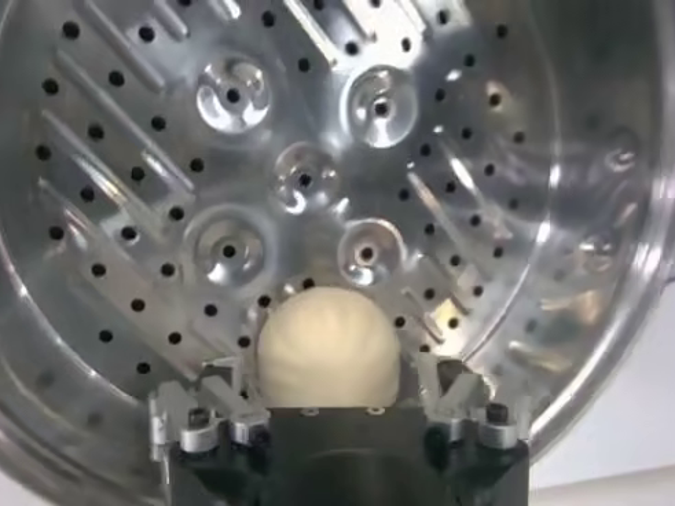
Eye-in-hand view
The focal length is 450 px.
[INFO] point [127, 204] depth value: 0.204m
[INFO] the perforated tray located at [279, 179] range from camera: 0.222m
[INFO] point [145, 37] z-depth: 0.191m
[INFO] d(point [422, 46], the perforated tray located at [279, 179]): 0.096m
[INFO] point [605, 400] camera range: 0.510m
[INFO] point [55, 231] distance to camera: 0.198m
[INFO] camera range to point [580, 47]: 0.222m
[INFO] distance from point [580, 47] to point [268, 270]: 0.184m
